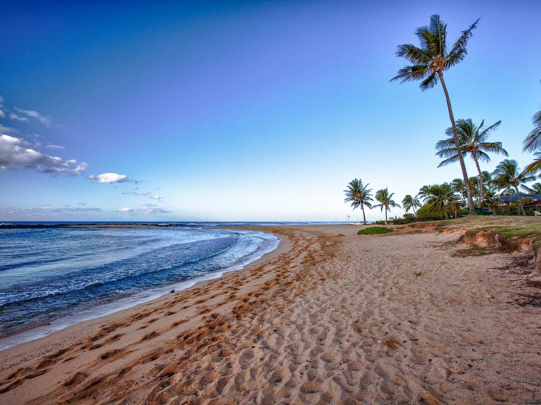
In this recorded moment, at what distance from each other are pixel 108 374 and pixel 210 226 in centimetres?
7843

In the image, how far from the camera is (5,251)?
16841mm

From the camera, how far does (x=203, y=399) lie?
252 cm

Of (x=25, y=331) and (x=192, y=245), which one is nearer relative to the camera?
(x=25, y=331)

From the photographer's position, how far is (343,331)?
150 inches

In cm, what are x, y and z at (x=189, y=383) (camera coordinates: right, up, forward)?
(-97, -219, 282)

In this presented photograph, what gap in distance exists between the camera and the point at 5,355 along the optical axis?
4.12 metres

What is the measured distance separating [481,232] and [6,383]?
13.6m

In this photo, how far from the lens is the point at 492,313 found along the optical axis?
388 cm

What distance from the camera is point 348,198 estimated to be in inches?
2213

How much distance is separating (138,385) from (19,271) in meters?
12.1

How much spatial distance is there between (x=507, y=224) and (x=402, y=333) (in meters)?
11.2

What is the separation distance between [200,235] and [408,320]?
33993mm

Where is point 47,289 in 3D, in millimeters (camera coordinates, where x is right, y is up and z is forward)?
(-7359, -2898, 7867)

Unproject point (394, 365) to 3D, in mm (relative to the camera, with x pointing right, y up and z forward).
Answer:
(1552, -2040, 2844)

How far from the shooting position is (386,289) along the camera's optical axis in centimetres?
573

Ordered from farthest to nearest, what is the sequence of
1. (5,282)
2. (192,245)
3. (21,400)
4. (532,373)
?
(192,245), (5,282), (21,400), (532,373)

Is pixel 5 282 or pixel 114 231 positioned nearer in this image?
pixel 5 282

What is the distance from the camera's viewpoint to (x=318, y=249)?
1520cm

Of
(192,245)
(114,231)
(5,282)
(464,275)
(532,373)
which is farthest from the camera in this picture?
(114,231)

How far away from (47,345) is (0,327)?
1984 mm

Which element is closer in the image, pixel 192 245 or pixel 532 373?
pixel 532 373

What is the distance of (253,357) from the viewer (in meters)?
3.28
